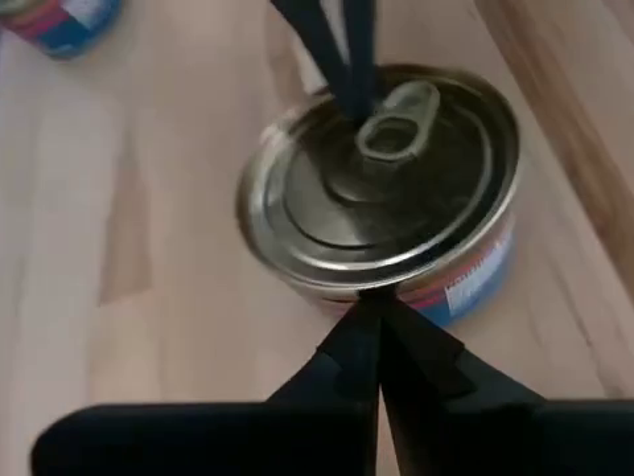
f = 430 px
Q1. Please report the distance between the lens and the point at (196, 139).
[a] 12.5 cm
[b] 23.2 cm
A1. [b]

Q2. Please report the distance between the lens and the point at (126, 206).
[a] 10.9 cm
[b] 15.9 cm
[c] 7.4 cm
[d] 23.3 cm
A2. [d]

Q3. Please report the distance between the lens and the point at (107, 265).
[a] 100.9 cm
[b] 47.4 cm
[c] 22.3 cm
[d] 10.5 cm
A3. [c]

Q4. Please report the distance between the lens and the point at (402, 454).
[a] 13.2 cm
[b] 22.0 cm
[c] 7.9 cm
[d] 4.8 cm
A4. [c]

